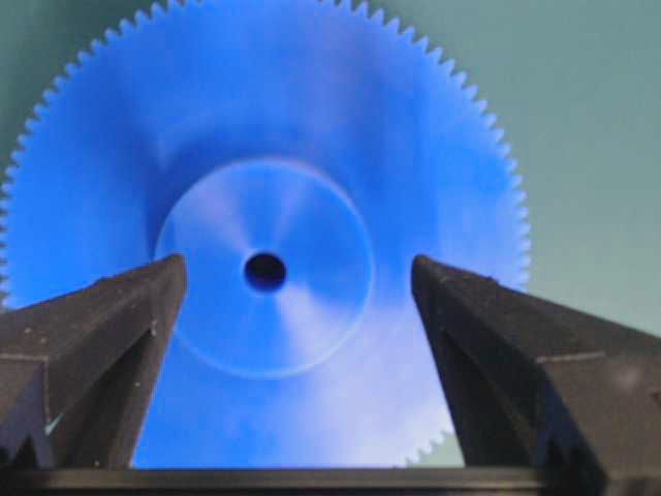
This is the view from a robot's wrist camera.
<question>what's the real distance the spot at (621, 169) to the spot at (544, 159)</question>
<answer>2.3 centimeters</answer>
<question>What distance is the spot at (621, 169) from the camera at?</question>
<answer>18.9 centimeters</answer>
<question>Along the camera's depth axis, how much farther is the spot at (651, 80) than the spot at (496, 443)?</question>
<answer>7.6 centimeters</answer>
